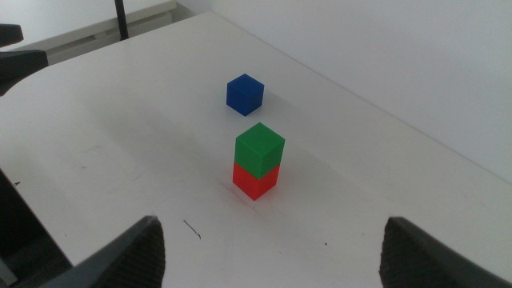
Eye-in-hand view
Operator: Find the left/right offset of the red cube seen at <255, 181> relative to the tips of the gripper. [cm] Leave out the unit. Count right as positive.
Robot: -0.9
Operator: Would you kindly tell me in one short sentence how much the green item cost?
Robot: I'm sorry, but I can't tell its price from the photo.
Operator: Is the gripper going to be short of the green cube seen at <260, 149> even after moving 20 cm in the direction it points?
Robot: yes
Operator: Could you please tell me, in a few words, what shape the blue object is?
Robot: A cube
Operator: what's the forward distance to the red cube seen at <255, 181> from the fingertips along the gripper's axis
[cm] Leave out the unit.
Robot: 38.0
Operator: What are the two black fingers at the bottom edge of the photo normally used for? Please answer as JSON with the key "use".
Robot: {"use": "gripping and holding objects"}
